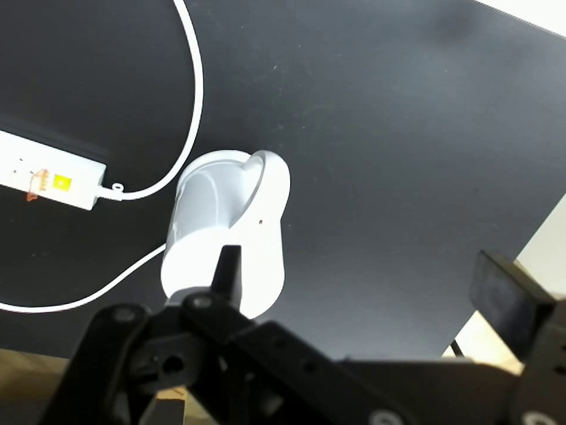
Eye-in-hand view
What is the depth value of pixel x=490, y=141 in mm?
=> 571 mm
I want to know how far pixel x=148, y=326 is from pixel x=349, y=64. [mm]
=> 460 mm
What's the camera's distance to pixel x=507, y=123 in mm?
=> 560 mm
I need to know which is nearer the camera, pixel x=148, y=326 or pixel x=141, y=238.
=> Pixel x=148, y=326
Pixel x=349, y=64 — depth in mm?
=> 505 mm
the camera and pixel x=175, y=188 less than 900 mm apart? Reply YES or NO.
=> YES
